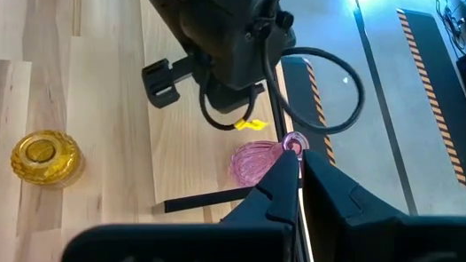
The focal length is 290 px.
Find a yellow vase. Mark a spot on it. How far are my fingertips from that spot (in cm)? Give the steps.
Where the fingertips would meet: pixel (301, 161), depth ≈ 10.9 cm
Yellow vase: pixel (47, 162), depth ≈ 29.8 cm
Forward = object depth − fingertip depth = 29.8 − 10.9 = 18.9 cm
Right of the fingertips ≈ -24.7 cm
Down from the fingertips ≈ 3.4 cm
Distance = √(forward² + right² + down²) = √(18.9² + (-24.7)² + 3.4²) = 31.3 cm
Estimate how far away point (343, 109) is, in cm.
178.4
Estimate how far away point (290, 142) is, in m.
0.326
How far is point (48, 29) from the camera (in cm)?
42.4
